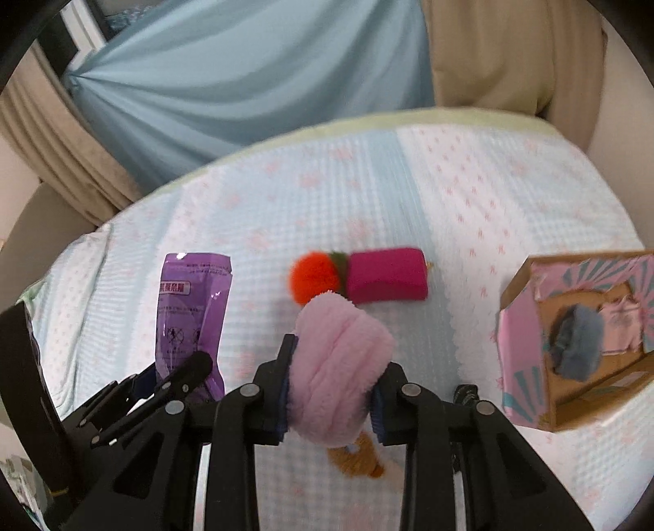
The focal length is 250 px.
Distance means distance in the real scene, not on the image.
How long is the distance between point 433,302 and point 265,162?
0.452 meters

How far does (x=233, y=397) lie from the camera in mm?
72

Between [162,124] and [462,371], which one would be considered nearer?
[462,371]

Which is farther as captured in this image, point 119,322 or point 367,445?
point 119,322

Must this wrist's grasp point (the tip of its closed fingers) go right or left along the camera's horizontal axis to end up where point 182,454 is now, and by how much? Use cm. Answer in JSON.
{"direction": "left", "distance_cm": 4.2}

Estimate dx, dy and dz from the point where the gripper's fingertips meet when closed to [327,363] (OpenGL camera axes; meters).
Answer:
(-0.001, 0.005, 0.041)

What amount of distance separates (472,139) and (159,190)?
866 millimetres

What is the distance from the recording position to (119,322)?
43.8 centimetres

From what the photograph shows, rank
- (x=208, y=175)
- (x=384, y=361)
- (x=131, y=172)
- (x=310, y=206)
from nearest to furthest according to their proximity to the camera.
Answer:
1. (x=384, y=361)
2. (x=310, y=206)
3. (x=208, y=175)
4. (x=131, y=172)

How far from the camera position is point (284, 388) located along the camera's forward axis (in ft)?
0.268

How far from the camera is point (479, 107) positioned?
1.578ft

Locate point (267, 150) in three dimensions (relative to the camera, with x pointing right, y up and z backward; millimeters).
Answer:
(-141, 301, -534)

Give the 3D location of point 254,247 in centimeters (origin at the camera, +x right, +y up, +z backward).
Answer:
(-12.0, 5.1, -40.9)

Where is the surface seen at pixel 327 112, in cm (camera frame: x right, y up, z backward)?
(0.1, 53.8, -70.0)

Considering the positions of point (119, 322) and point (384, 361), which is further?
point (119, 322)

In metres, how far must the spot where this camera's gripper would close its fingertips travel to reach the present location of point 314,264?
0.172

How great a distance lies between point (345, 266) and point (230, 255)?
0.739 ft

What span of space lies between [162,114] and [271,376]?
0.988 m

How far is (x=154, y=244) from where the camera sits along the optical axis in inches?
20.28

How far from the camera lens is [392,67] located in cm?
55.1

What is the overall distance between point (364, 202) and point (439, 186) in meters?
0.128

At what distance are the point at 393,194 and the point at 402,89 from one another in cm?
53.3

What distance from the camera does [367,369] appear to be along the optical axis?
0.283ft

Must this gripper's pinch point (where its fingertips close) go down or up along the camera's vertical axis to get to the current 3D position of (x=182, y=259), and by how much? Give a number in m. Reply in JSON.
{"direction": "up", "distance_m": 0.051}

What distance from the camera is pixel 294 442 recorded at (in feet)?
0.835

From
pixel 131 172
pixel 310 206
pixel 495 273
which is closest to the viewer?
pixel 495 273

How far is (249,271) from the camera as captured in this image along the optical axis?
0.389 meters
